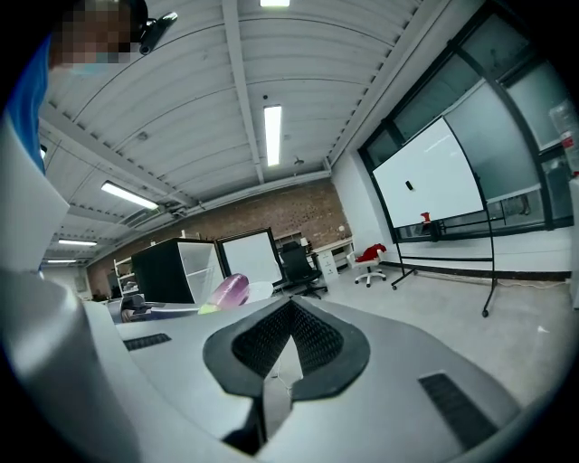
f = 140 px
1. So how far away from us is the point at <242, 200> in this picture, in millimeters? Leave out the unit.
3419
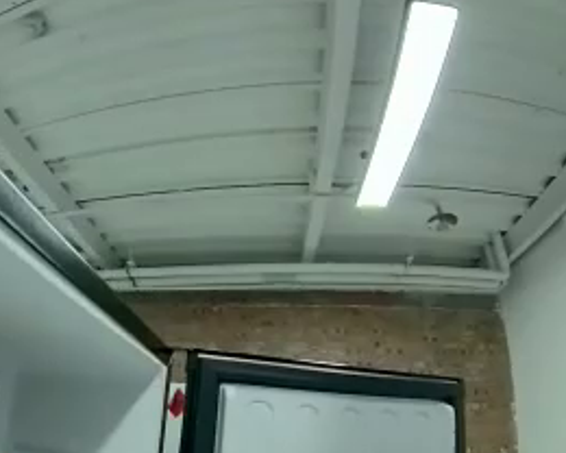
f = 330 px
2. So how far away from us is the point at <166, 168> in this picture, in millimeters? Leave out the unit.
2308
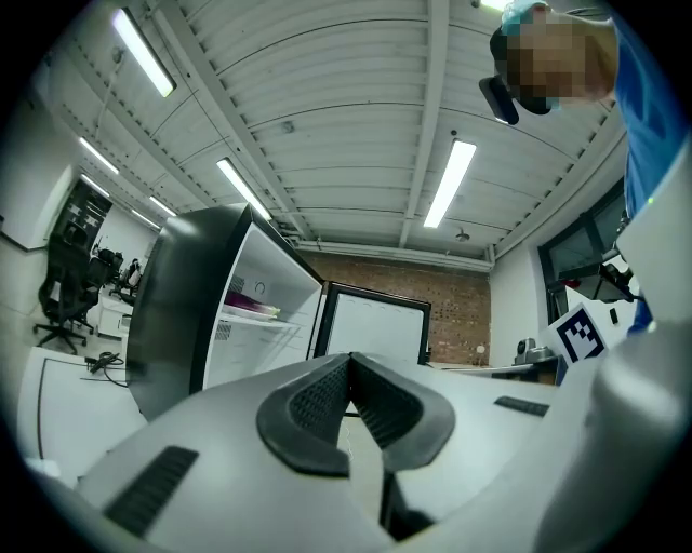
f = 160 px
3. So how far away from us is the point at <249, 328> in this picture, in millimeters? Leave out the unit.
504
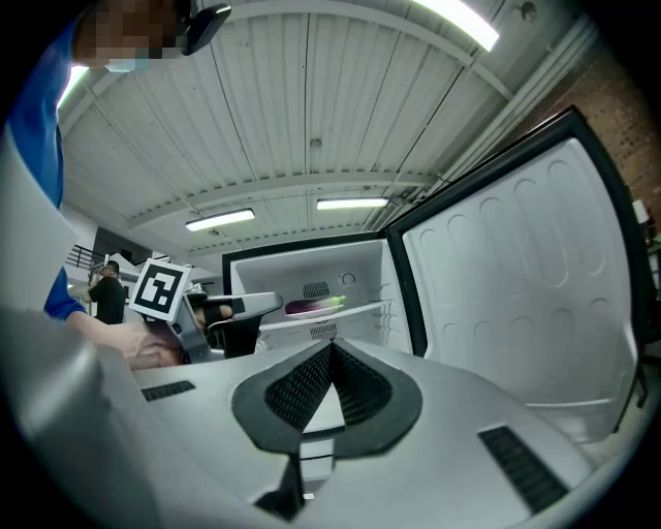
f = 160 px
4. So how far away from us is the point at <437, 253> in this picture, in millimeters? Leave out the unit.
248
